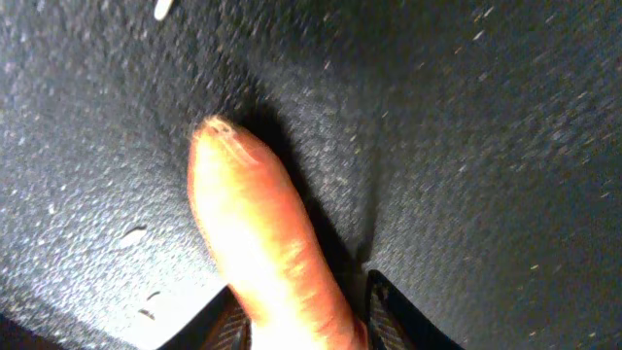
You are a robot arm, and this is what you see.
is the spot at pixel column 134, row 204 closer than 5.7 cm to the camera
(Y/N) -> N.
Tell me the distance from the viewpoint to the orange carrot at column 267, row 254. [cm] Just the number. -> 7.0
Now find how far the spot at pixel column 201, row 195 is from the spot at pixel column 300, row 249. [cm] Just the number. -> 2.5
